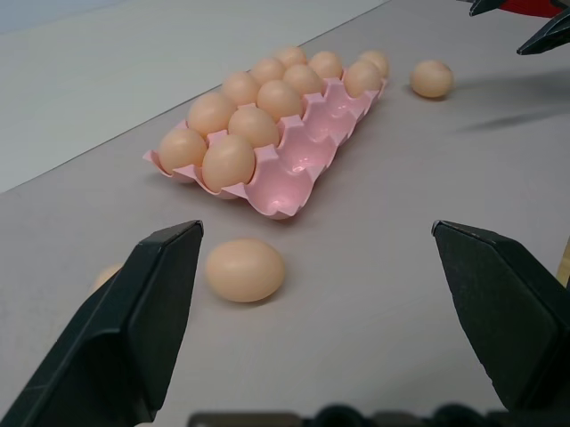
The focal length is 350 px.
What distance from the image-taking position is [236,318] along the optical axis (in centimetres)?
21.2

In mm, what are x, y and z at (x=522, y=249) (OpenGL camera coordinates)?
(51, -7, -75)

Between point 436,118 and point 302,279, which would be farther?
point 436,118

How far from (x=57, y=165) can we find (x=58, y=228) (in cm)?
8.5

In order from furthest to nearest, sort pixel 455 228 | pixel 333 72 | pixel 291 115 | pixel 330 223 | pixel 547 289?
pixel 333 72
pixel 291 115
pixel 330 223
pixel 455 228
pixel 547 289

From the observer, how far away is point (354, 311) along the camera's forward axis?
0.699 feet

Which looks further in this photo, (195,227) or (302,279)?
(302,279)

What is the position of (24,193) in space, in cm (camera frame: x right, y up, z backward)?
(-22.0, 1.9, -29.0)

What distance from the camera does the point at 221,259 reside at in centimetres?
20.4

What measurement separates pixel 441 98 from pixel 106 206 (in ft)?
1.196

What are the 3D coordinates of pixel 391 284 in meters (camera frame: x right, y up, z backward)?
(0.068, -0.044, -0.226)

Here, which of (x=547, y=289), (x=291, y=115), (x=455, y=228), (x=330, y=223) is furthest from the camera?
(x=291, y=115)

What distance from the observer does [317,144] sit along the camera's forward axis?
298 mm

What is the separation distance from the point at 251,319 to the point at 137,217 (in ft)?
0.415

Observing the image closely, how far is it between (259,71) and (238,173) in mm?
146

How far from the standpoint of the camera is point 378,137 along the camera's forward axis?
1.133 feet

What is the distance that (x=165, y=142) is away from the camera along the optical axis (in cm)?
27.2

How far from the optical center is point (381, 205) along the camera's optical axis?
0.278 meters

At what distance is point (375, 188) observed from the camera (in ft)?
0.964

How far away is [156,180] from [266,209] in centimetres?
10.6

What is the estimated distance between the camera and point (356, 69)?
0.352 m

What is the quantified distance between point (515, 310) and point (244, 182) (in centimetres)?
21.4

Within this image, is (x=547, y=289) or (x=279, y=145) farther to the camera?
(x=279, y=145)
